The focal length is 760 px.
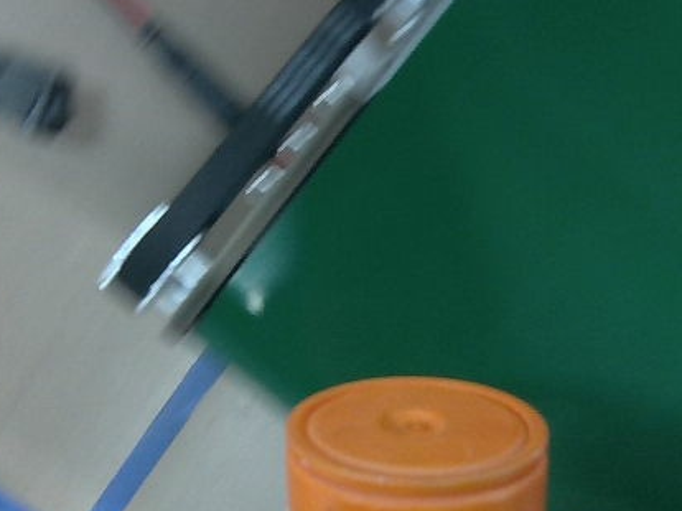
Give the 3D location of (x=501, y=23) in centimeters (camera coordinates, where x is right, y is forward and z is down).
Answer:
(4.0, 19.1, -5.7)

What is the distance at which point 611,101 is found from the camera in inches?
7.64

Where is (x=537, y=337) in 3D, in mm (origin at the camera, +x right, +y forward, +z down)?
(52, 199, 21)

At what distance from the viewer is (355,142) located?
0.632ft

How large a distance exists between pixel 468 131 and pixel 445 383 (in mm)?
76

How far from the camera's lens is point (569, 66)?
0.633 feet

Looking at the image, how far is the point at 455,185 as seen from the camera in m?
0.195

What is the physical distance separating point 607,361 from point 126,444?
6.71 inches

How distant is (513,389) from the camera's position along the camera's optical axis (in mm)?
200

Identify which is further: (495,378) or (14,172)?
(14,172)

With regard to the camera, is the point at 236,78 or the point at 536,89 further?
the point at 236,78

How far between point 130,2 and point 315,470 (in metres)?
0.195

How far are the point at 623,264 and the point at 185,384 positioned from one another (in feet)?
0.511

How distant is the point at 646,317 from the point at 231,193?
0.113 metres

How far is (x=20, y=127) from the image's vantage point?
0.262m

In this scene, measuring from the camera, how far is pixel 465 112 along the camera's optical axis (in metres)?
0.193

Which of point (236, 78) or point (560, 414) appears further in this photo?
point (236, 78)

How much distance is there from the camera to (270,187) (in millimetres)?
197

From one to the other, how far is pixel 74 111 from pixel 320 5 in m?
0.090

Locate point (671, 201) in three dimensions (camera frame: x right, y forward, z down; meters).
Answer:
(0.085, 0.196, -0.014)

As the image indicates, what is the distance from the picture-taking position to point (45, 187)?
10.40 inches
